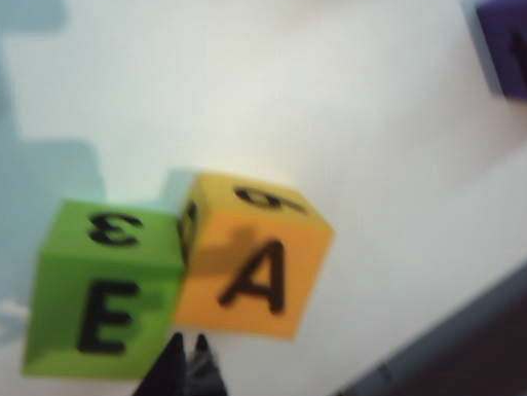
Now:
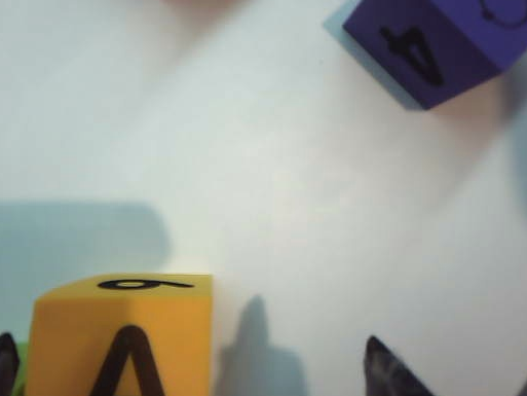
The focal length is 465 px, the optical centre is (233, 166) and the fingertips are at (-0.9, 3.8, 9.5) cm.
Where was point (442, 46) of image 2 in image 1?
out of view
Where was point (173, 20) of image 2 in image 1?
out of view
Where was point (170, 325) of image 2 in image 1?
[298, 243]
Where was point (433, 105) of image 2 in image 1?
[512, 96]
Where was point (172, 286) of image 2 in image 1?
[293, 211]
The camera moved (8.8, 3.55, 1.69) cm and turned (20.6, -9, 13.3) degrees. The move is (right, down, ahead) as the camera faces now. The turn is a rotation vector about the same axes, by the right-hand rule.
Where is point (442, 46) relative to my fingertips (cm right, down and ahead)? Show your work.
Same point in image 1: out of view, so can't triangulate
Estimated depth ≈ 15.8 cm
Right of the camera = (x - centre x) · depth / focal length = (442 - 233) · 15.8 / 465 = 7.1 cm
Down from the camera = (y - centre y) · depth / focal length = (46 - 166) · 15.8 / 465 = -4.1 cm
Offset = (right, down, depth) - fingertips = (7.1, -4.1, 15.8) - (-0.9, 3.8, 9.5) = (8.0, -7.9, 6.3) cm
If I closed now, would that point be between the fingertips? no
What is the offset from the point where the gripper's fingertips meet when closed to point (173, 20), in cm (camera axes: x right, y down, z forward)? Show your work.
Same point in image 1: out of view, so can't triangulate
Estimated depth ≈ 19.2 cm
Right of the camera = (x - centre x) · depth / focal length = (173 - 233) · 19.2 / 465 = -2.5 cm
Down from the camera = (y - centre y) · depth / focal length = (20 - 166) · 19.2 / 465 = -6.0 cm
Offset = (right, down, depth) - fingertips = (-2.5, -6.0, 19.2) - (-0.9, 3.8, 9.5) = (-1.6, -9.8, 9.7) cm
If I closed now, would that point be between the fingertips? no
